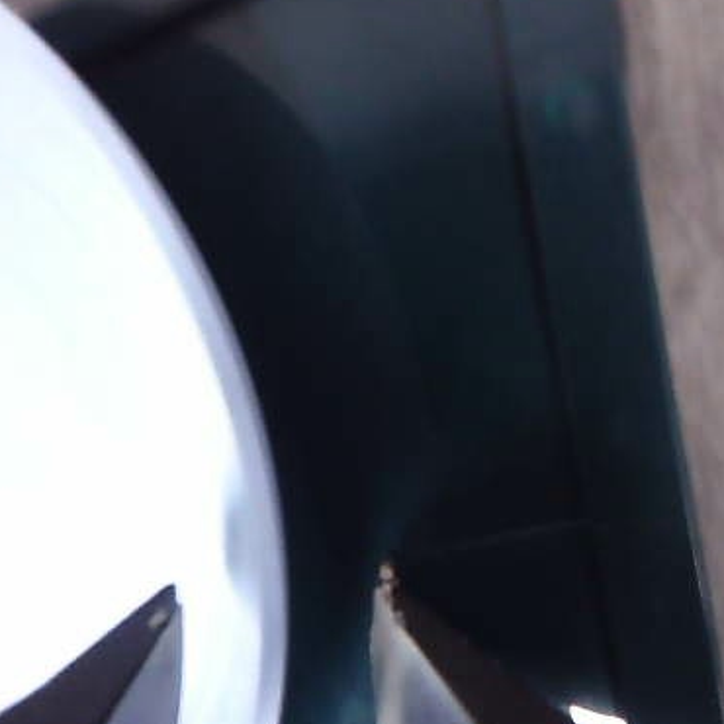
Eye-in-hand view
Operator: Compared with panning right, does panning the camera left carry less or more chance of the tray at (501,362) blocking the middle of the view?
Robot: less
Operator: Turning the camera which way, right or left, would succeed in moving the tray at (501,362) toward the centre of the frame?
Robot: right
